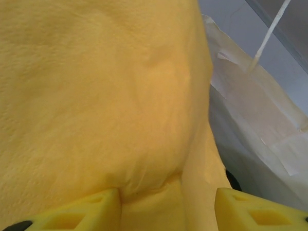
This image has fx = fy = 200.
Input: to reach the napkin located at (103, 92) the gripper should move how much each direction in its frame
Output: left 0.030 m, up 0.045 m and forward 0.019 m
